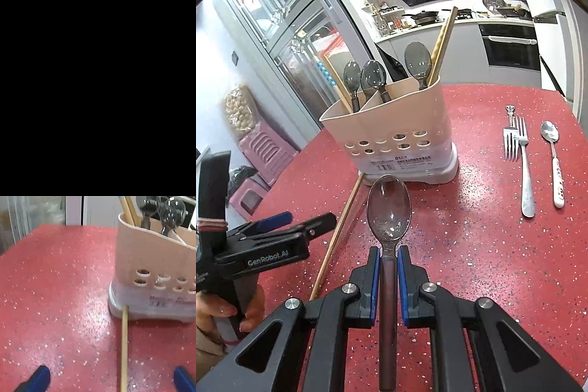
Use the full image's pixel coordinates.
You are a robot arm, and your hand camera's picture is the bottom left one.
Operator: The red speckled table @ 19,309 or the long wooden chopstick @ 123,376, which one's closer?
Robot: The long wooden chopstick
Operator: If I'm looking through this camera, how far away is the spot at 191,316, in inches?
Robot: ~8.2 inches
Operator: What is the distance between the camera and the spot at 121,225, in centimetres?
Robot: ~14.7 centimetres
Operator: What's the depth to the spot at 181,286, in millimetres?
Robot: ~174 millimetres
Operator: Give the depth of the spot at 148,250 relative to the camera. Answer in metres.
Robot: ~0.147 metres
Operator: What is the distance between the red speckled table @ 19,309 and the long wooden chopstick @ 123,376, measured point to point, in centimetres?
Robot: ~20.6 centimetres
